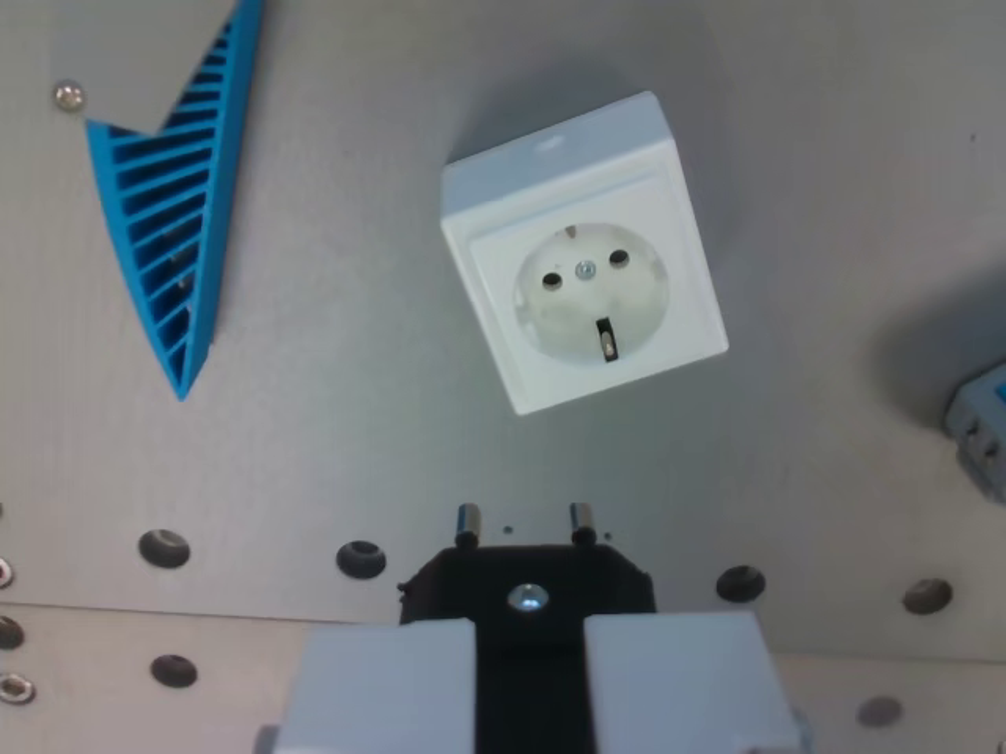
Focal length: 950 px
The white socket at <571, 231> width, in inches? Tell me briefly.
The white socket at <571, 231> measures 2.3 in across.

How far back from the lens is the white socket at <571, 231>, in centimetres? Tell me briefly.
Seen from the camera, the white socket at <571, 231> lies at a depth of 23.8 cm.

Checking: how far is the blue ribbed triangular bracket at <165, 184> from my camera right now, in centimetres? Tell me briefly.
The distance between the lens and the blue ribbed triangular bracket at <165, 184> is 25.0 cm.

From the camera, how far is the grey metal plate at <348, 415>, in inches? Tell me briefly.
The grey metal plate at <348, 415> is at a depth of 12.5 in.

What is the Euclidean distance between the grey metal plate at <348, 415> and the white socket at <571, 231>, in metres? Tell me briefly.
From the grey metal plate at <348, 415> to the white socket at <571, 231> it is 0.114 m.

